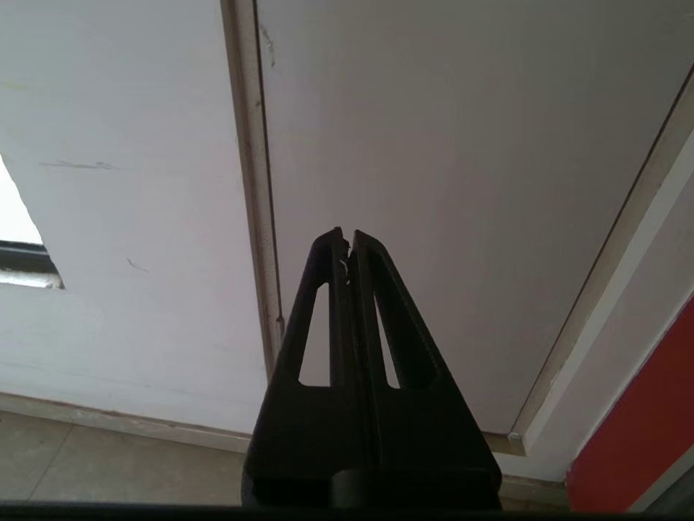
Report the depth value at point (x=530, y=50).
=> 559 mm
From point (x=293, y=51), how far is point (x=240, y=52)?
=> 69 mm
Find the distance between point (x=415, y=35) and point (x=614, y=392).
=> 698 mm
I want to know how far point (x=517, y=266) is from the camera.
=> 761 mm
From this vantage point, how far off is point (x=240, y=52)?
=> 591 mm
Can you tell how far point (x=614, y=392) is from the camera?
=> 866 mm
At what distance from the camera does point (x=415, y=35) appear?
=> 560 mm
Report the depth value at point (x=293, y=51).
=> 585 mm
